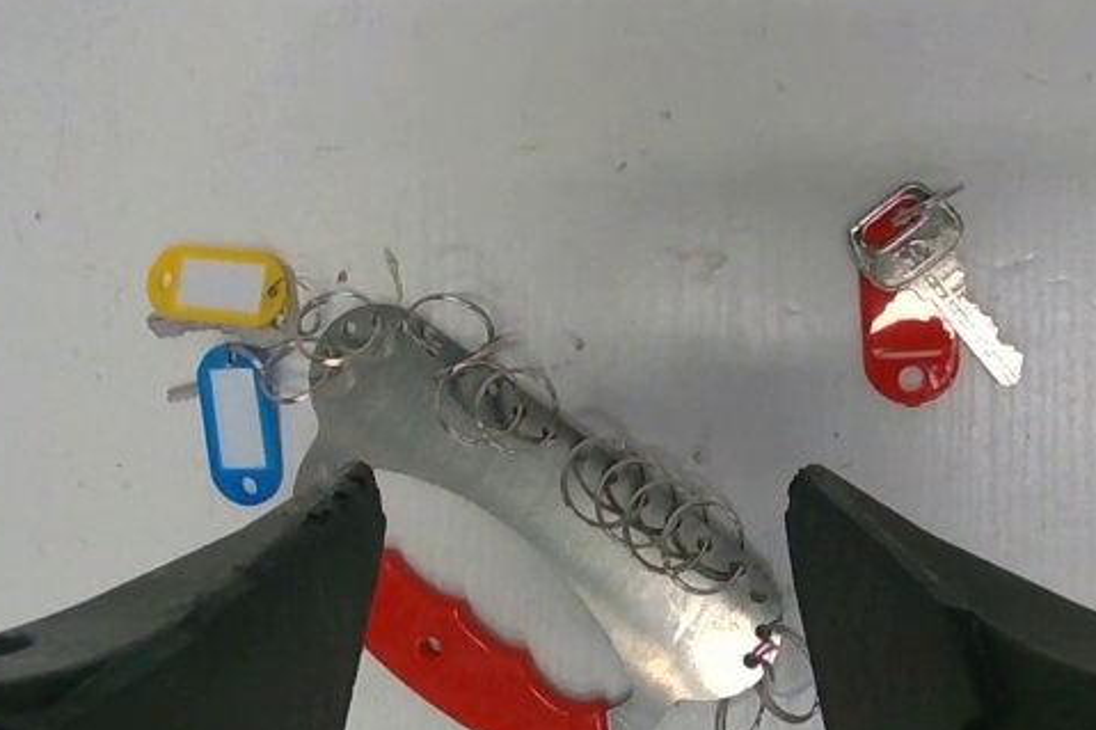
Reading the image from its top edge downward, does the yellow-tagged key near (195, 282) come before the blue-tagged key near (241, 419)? yes
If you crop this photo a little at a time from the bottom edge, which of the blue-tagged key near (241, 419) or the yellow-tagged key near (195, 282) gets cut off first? the blue-tagged key
